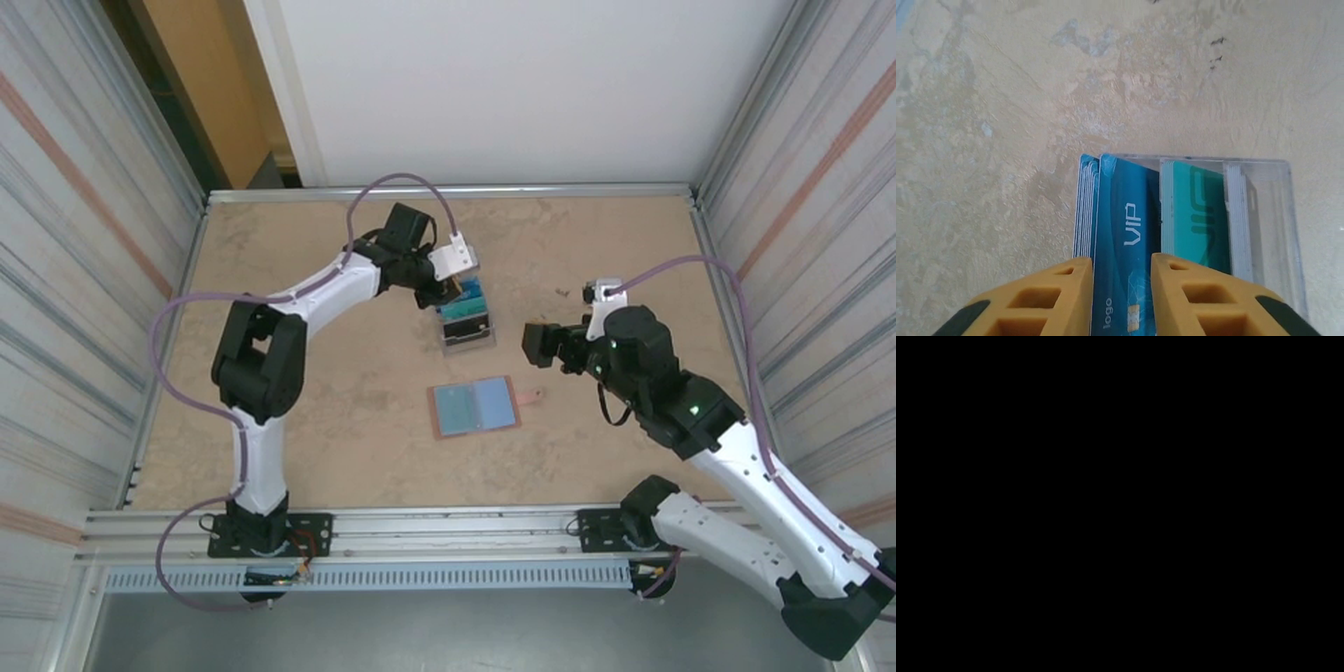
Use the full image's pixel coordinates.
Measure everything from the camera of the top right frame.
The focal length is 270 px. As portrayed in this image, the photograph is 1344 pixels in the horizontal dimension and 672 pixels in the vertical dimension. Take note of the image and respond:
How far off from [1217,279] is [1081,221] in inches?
2.59

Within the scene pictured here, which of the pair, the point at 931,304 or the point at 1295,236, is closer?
the point at 1295,236

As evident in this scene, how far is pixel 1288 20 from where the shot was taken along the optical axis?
8.38 inches

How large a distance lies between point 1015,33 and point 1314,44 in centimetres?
25.6

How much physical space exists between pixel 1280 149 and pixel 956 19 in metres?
0.327

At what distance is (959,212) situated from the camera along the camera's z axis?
0.728 ft

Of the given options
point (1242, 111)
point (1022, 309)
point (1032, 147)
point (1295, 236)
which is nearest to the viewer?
point (1022, 309)

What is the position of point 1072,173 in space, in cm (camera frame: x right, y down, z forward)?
(-3.5, 0.5, 21.3)

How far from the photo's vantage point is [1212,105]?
0.206m

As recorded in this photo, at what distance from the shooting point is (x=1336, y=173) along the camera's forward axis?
0.178 meters

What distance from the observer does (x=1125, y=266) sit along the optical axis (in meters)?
0.129

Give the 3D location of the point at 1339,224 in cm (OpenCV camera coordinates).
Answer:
(14.1, 3.7, 17.0)

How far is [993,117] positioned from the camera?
240 mm

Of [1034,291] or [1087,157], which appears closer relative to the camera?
[1034,291]

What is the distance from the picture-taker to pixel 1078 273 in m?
0.077

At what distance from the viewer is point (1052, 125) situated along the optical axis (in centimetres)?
22.7

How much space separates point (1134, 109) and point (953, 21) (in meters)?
0.223
